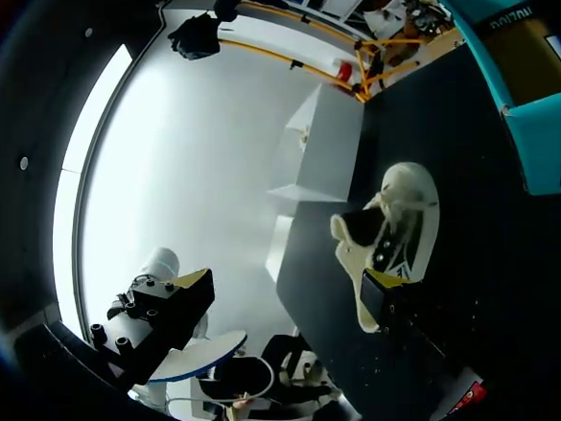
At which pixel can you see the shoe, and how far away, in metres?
[396, 227], 0.221 metres

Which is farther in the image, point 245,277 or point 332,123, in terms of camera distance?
point 245,277

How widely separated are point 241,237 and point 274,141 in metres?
0.84

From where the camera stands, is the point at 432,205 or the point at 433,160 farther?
the point at 433,160

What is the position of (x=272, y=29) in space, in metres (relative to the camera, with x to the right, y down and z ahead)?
(-0.102, -1.815, 1.431)

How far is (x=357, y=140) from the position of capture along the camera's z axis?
47.8 centimetres

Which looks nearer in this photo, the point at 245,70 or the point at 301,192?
the point at 301,192

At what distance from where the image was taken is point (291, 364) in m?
1.69

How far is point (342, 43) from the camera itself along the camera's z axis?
4.992 feet

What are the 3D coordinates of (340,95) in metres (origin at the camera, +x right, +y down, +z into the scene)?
(0.159, -0.306, 0.461)

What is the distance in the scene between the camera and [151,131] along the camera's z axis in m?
1.39

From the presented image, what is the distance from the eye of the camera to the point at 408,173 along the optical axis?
23.6 centimetres

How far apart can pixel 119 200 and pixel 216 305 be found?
1.26m

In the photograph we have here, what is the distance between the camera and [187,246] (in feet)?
5.00

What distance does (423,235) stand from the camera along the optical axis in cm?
21.5

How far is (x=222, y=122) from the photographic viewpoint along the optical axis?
1534 mm

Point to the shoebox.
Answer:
(547,118)

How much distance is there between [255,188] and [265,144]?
1.238ft

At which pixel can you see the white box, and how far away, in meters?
(317, 147), 0.452 meters

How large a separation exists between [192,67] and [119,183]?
49.05 inches
